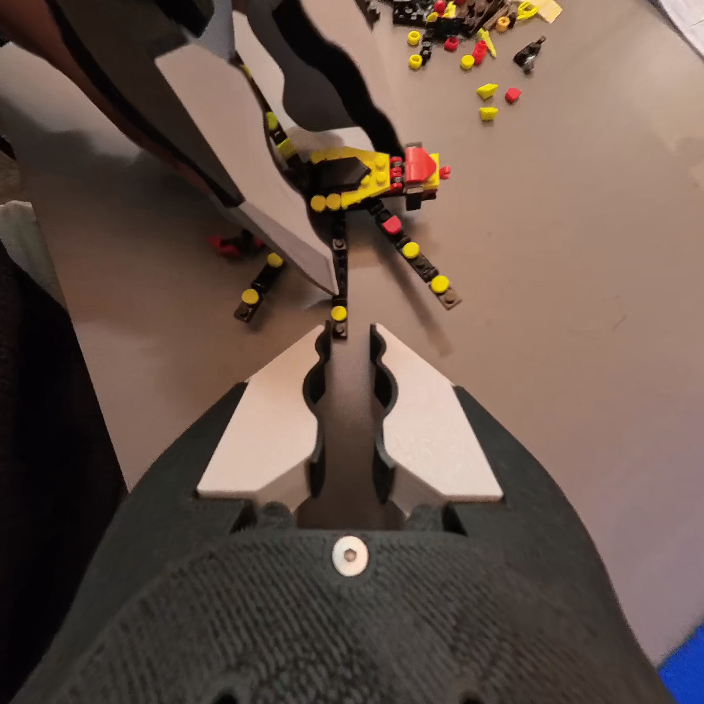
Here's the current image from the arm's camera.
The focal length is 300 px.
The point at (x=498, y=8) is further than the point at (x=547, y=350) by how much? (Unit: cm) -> 3.9 cm.
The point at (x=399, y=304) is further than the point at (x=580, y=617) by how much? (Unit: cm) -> 11.9 cm.
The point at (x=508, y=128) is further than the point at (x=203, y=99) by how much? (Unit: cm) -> 9.6 cm.
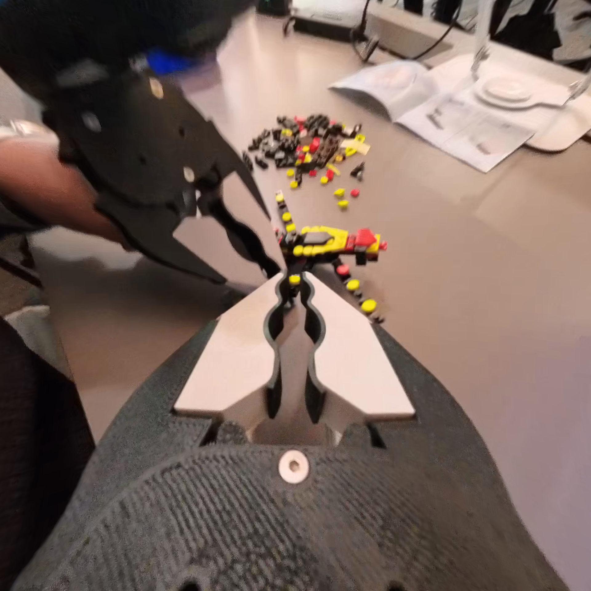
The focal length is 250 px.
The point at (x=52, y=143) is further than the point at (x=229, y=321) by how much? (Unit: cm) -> 4.5 cm.
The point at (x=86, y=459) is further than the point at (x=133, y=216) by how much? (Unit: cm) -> 4.3 cm.
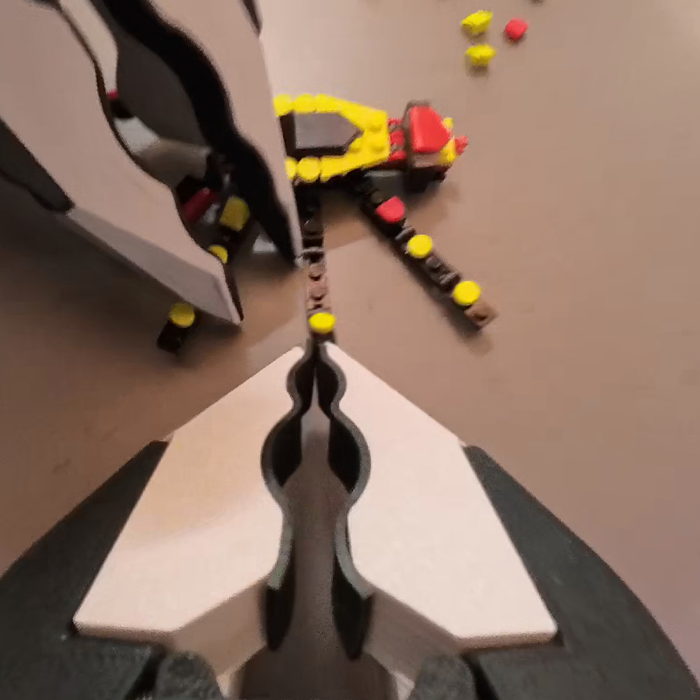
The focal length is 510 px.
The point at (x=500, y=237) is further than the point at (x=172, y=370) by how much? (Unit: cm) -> 3.1 cm.
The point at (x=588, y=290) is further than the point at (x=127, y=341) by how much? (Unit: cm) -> 2.6 cm.
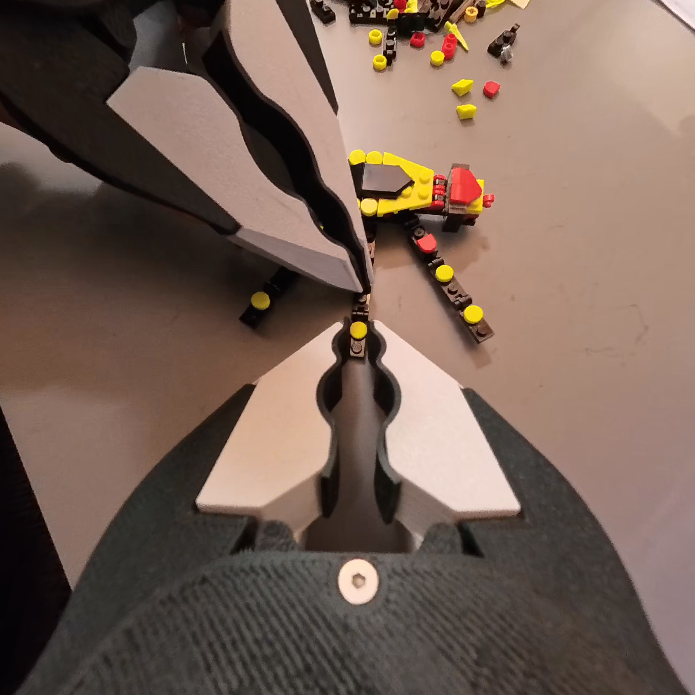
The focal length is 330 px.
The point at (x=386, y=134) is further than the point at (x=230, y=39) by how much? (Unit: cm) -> 9.0 cm.
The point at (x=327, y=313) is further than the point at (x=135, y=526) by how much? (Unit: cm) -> 10.0 cm.
